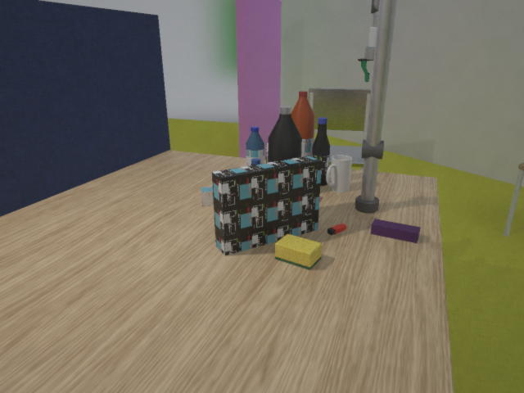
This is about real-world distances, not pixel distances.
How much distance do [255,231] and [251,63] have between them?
2.876m

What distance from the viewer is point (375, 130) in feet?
3.394

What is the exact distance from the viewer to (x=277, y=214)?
36.62 inches

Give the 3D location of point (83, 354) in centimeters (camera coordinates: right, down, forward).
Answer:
(-28.1, 24.9, 60.5)

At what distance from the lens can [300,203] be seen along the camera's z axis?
95.4cm

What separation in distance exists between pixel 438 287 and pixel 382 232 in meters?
0.230

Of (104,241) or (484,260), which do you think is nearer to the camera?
(104,241)

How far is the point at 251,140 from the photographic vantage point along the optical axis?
1354 mm

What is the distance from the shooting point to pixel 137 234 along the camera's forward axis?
0.996 meters

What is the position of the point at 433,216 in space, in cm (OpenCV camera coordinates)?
(48.9, 5.7, 109.3)

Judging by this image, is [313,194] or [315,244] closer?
[315,244]

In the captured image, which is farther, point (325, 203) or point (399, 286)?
point (325, 203)

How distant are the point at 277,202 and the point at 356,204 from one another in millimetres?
321

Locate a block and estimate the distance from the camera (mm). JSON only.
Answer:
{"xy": [395, 230], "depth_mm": 956}

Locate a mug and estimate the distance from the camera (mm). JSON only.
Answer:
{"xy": [340, 173], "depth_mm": 1256}

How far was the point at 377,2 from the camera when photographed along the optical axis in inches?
50.71

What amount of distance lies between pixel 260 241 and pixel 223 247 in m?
0.096

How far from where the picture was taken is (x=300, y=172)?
0.924m

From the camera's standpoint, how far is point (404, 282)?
2.582 feet
